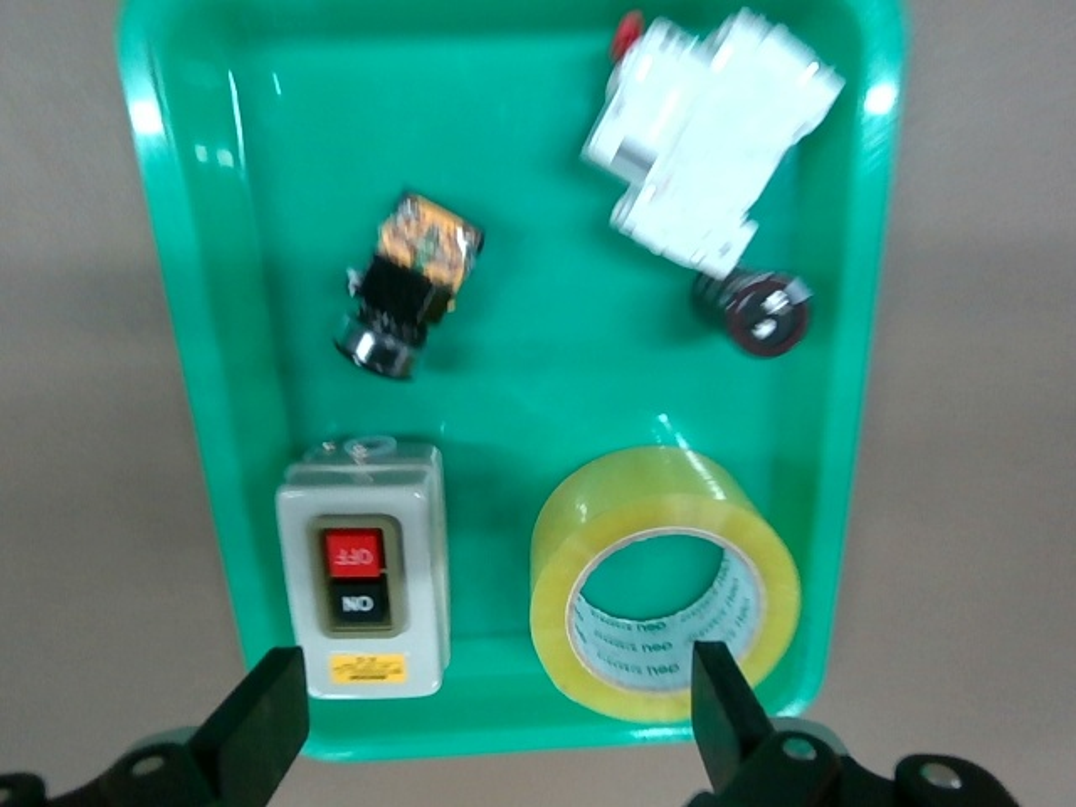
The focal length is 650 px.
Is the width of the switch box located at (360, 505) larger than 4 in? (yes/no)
no
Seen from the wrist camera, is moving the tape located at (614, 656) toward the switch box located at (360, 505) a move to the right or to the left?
left
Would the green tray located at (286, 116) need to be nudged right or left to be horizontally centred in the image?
right
